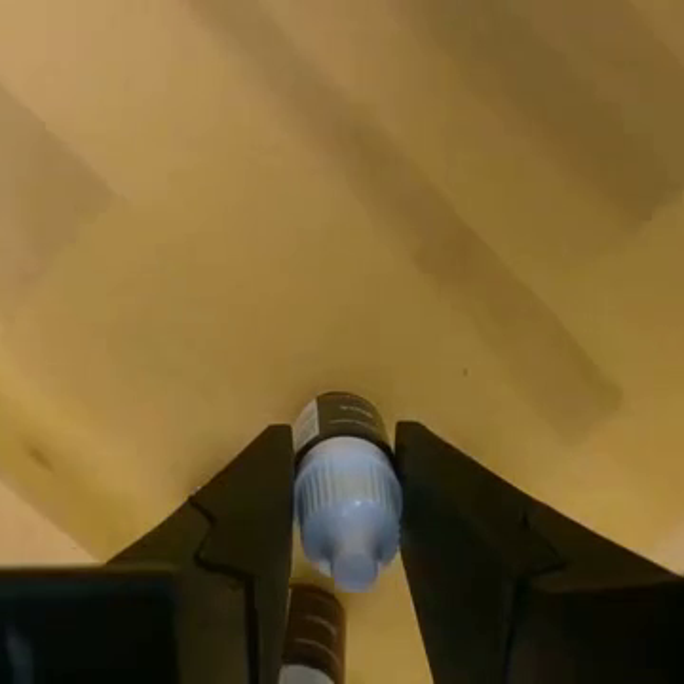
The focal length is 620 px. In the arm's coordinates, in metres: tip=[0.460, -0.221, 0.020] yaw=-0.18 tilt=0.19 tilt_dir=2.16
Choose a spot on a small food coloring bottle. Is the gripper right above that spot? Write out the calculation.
Small food coloring bottle: at (344, 474)
Spot straight below the gripper: (350, 455)
Error right in the image: about -0.001 m
Error up in the image: about 0.004 m
Image right, in the arm's axes = (cos(yaw), sin(yaw)) = (cos(-0.18), sin(-0.18)) = (0.984, -0.179)
Image up, in the arm's axes = (-sin(yaw), cos(yaw)) = (0.179, 0.984)
Move = error right * image right + error up * image up = -0.001 * (0.984, -0.179) + 0.004 * (0.179, 0.984) = (0.000, 0.004) m
Target = tip + move = (0.460, -0.221) + (0.000, 0.004) = (0.460, -0.217) m
Length of the move = sqrt(0.000^2 + 0.004^2) = 0.004 m
Lined up (within 0.02 m)? 0.004 < 0.02, so yes
